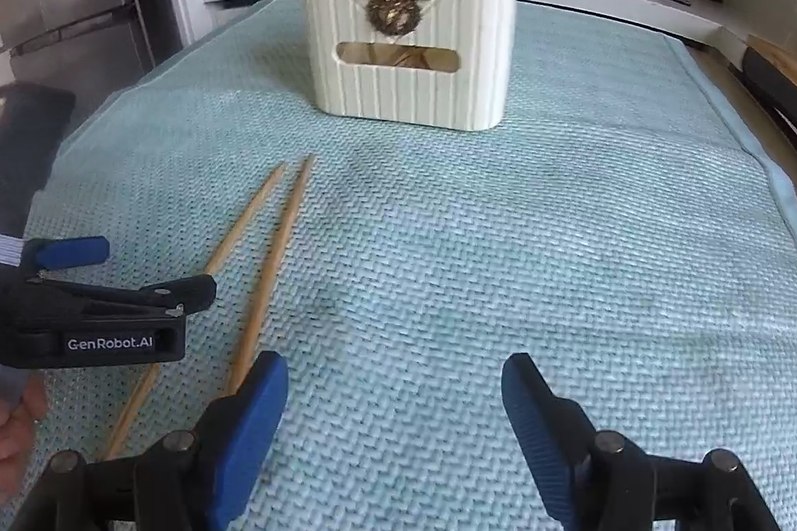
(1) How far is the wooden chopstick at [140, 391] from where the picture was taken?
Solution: The depth of the wooden chopstick at [140, 391] is 0.171 m.
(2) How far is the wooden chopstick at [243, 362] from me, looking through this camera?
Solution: The depth of the wooden chopstick at [243, 362] is 0.180 m.
